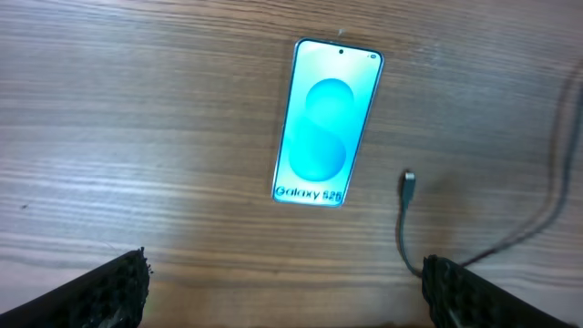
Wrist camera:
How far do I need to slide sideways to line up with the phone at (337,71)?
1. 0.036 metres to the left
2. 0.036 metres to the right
2
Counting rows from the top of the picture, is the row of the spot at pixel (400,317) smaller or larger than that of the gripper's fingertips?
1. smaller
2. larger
2
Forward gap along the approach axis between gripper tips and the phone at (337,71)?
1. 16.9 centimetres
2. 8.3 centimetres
1
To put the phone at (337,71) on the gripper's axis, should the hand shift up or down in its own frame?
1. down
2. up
2
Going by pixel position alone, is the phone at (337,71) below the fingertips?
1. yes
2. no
2
